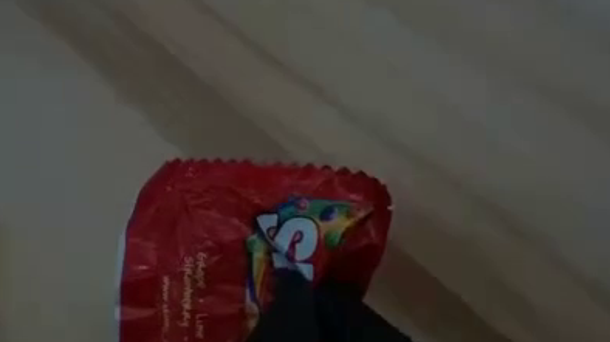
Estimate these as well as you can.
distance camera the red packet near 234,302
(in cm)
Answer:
10.4 centimetres
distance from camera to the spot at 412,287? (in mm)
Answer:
164 millimetres
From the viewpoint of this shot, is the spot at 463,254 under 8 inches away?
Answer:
yep
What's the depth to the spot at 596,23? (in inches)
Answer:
6.4 inches
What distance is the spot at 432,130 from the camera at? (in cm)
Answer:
17.0 centimetres
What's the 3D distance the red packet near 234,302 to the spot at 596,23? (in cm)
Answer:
13.7 centimetres
